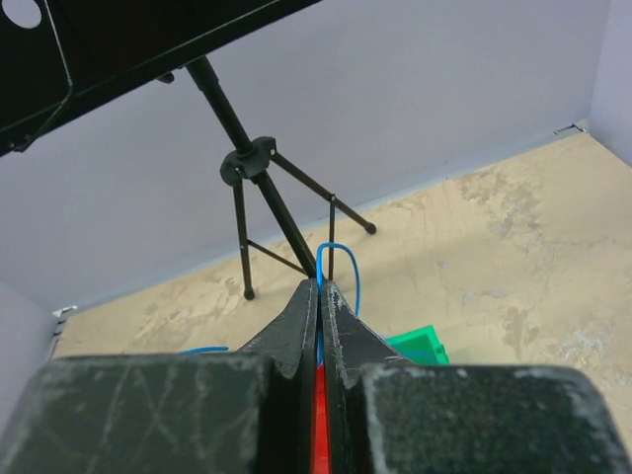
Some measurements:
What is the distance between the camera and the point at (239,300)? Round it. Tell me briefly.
Maybe 70cm.
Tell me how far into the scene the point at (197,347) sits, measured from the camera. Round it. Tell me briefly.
About 66cm.
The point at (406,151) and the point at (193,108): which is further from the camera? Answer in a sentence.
The point at (406,151) lies farther out.
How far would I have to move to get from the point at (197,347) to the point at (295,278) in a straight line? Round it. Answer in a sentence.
It's about 20cm.
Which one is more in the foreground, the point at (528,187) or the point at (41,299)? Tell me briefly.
The point at (528,187), it seems.
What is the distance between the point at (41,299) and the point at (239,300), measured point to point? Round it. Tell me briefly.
Estimated: 49cm.
